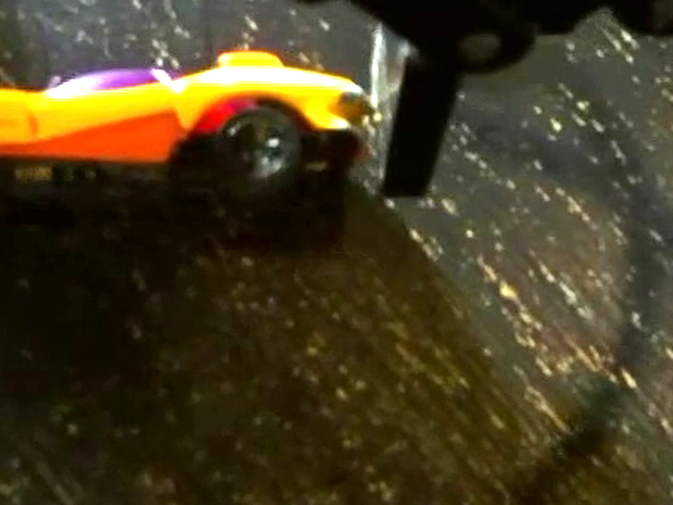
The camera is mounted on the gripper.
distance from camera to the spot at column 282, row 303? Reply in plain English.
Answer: Roughly 17.4 centimeters.
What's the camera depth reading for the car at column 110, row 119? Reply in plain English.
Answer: 15.5 centimeters, roughly.
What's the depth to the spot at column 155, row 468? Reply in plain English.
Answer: It's 16.9 centimeters away.
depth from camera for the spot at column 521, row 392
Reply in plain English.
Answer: 17.3 centimeters.
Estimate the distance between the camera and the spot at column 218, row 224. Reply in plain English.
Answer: Maybe 17.5 centimeters.
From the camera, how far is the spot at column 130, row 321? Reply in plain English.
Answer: I'd estimate 17.2 centimeters.
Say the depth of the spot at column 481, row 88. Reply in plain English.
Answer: Approximately 18.1 centimeters.
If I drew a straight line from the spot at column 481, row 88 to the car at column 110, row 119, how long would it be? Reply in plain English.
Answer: Around 6.2 centimeters.
